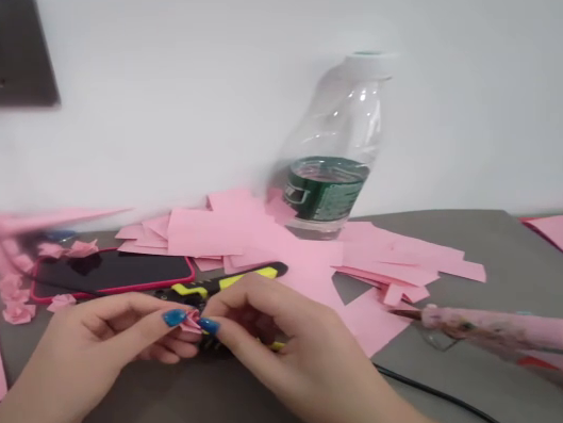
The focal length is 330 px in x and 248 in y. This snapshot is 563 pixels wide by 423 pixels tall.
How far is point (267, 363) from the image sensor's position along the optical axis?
0.591ft

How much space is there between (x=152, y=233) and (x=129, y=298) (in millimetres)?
151

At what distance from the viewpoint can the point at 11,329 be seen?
0.20 m

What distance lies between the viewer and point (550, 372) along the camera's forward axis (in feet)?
0.99

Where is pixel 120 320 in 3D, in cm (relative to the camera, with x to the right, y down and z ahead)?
(-10.2, 9.6, 19.4)

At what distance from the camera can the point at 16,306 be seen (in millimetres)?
206

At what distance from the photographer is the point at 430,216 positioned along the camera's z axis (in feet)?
1.54

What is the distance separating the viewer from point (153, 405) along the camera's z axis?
19.4cm

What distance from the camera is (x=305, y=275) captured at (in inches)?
13.19

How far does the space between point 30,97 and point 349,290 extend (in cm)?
33.6

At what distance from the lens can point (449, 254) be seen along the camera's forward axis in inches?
15.79

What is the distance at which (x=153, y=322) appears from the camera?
17.7 cm

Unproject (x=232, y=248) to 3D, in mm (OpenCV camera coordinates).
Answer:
(-47, 48, 331)

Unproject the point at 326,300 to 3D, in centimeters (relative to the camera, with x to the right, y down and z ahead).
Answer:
(3.6, 10.4, 31.8)
